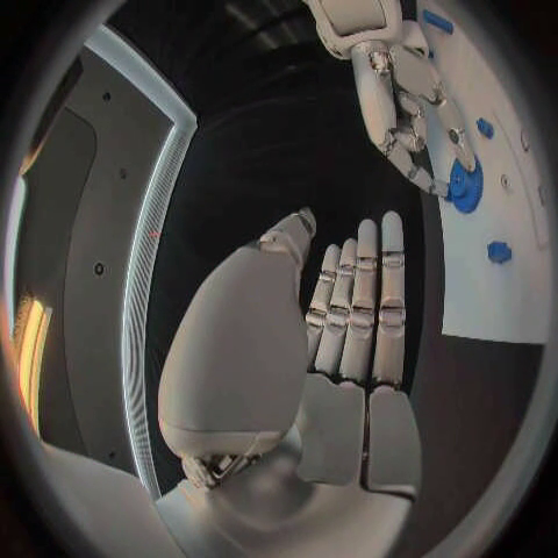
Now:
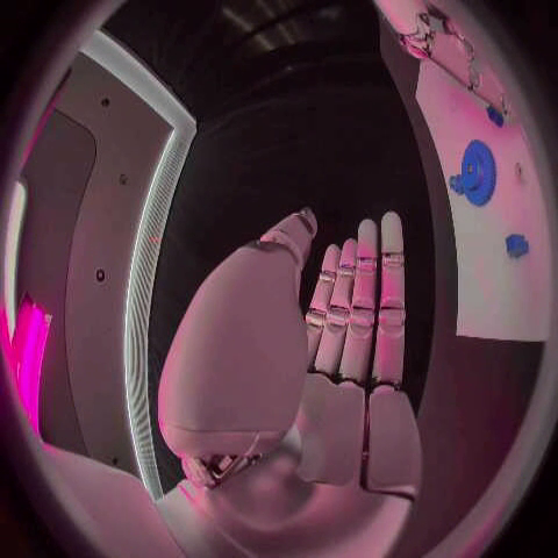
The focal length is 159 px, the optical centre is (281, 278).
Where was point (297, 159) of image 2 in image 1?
[296, 160]
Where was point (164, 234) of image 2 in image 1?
[163, 230]
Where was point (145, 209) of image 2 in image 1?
[145, 205]
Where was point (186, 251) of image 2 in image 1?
[185, 248]
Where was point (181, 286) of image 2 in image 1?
[180, 282]
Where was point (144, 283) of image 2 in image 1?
[143, 278]
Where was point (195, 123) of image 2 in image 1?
[196, 119]
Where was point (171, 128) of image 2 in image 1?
[171, 123]
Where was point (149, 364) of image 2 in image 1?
[147, 362]
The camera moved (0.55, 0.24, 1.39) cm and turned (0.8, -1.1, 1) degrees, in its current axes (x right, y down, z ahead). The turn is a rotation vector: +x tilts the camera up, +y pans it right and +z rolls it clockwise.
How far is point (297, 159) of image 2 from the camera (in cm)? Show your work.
In image 1: (296, 160)
Lens distortion: too large to triangulate
Depth ~ 63.1 cm
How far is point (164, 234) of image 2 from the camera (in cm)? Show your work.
In image 1: (163, 230)
Lens distortion: too large to triangulate
Depth ~ 101.3 cm
